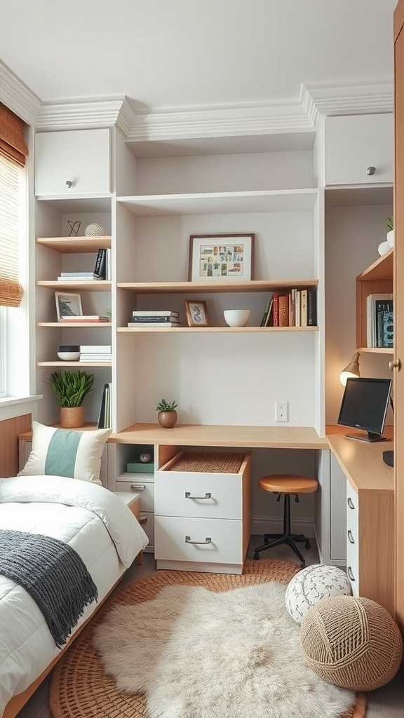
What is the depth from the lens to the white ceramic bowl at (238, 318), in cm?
331.6
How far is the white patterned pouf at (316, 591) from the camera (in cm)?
234.8
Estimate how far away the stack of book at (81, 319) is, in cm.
342.0
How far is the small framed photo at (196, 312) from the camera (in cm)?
347.5
